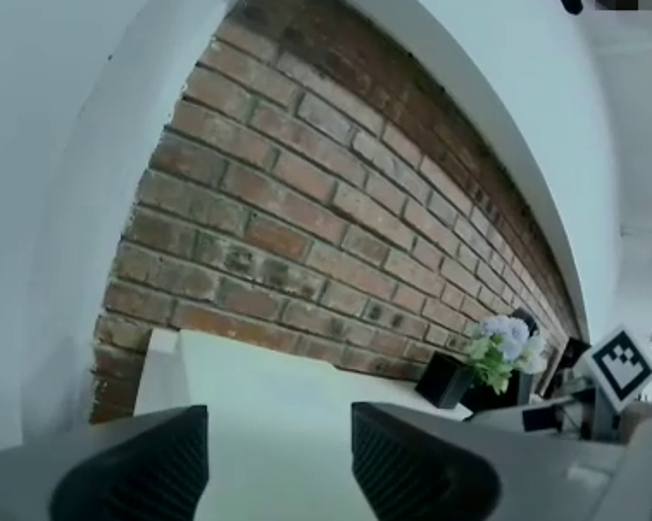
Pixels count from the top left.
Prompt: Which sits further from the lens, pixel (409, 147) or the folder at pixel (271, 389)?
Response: Pixel (409, 147) is further away.

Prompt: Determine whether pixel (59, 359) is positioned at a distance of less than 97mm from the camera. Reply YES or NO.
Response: NO

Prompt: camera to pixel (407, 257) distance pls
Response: Somewhere near 58.7cm.

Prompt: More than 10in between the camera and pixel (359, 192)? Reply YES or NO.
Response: YES

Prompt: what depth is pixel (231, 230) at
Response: About 38.5cm.

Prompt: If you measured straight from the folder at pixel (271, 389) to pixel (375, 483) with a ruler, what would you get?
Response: I'd say 19.7cm.

